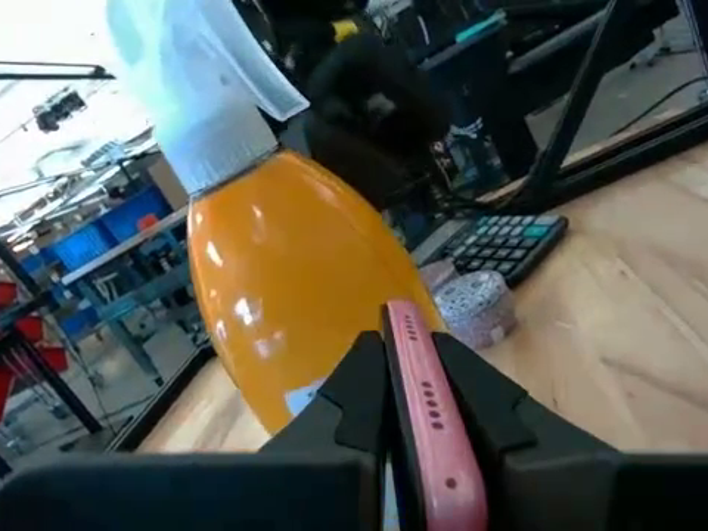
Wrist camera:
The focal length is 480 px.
### Pick the nearer of the point at (527, 185) and the point at (601, 275).
the point at (601, 275)

### does the point at (193, 403) exceed 90 cm in distance from the camera
Answer yes or no.
no

### What is the distance between the camera and the point at (643, 176)?
54.9 cm

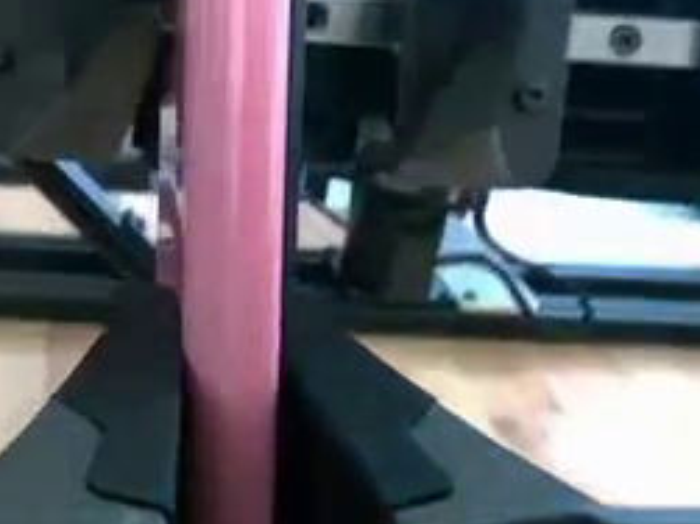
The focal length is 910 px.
### Pick the nearer of the point at (23, 458) and the point at (138, 45).
the point at (23, 458)

### does the point at (687, 34) exceed 8 cm in distance from the camera
Answer yes or no.
yes

### What is the distance between the camera and the point at (115, 76)?
13.1 cm

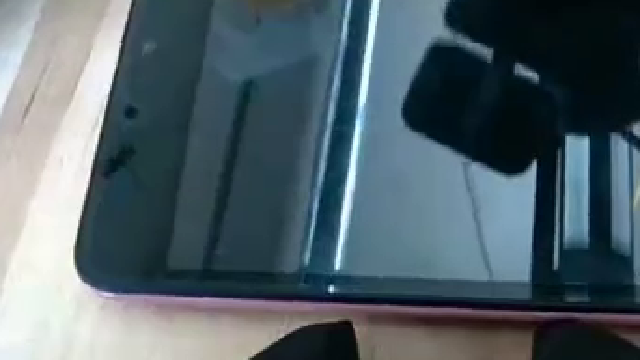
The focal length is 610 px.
### does the point at (361, 105) exceed 6.3 cm in distance from the camera
Answer yes or no.
yes

### What is the distance between the camera and the point at (30, 293)?
11.6 cm

